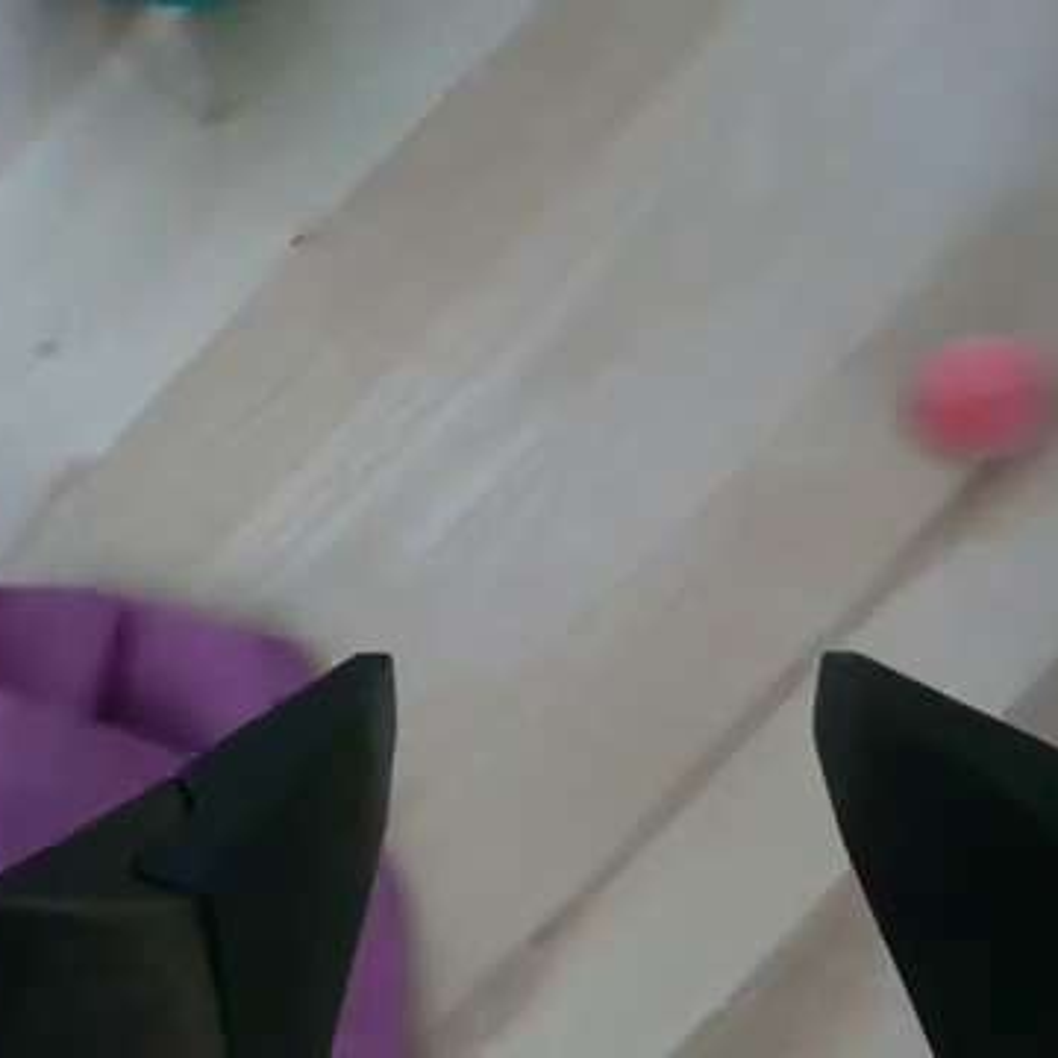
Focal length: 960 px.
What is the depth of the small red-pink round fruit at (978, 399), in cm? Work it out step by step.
Real size ~ 3.0 cm
Edge pixels: (978, 339), (978, 459)
Size in the image = 459 - 339 = 120 px
Depth = focal length * real size / size in the image = 960 * 3.0 / 120 = 24.0 cm
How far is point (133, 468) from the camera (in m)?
0.285
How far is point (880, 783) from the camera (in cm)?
9.0
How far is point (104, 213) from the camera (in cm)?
29.5
